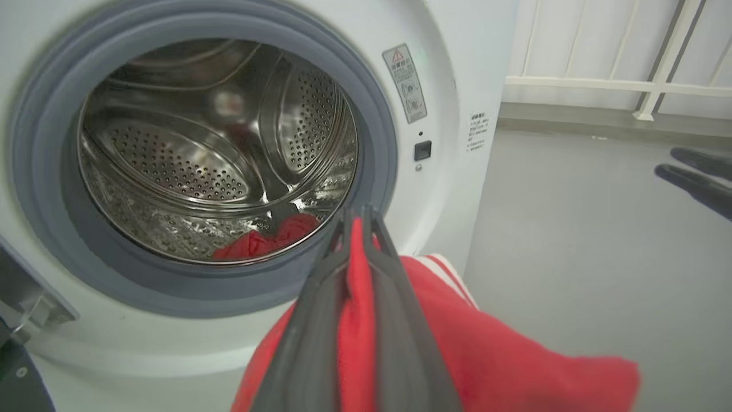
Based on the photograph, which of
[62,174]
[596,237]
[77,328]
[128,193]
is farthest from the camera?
[596,237]

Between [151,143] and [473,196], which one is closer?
[473,196]

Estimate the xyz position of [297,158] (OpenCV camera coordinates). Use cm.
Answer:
(-16.4, -10.0, 70.3)

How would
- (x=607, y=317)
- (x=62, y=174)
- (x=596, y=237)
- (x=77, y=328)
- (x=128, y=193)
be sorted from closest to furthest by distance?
(x=62, y=174) → (x=77, y=328) → (x=128, y=193) → (x=607, y=317) → (x=596, y=237)

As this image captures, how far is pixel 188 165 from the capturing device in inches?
23.62

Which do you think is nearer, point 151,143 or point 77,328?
point 77,328

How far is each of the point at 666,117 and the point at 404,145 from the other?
5.325 ft

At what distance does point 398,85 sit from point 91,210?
1.101 feet

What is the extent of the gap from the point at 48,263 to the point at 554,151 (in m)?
1.576

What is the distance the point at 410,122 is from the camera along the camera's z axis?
319 millimetres

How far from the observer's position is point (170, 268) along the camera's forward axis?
1.146ft

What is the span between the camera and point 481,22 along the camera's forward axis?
0.269 meters

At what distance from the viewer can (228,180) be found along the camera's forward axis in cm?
65.5

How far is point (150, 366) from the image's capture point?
1.095 ft

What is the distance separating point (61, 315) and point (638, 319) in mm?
1022

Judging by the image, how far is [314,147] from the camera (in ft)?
2.325

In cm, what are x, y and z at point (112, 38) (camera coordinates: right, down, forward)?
(-17.3, -11.1, 18.6)

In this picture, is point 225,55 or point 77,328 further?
point 225,55

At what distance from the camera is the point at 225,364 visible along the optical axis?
38.0 centimetres

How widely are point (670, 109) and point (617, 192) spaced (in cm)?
60.5

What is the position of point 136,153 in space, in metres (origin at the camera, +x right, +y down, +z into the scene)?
(-0.448, -0.089, 0.547)

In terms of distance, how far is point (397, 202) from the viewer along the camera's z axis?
0.376 metres

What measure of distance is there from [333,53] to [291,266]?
28.0cm
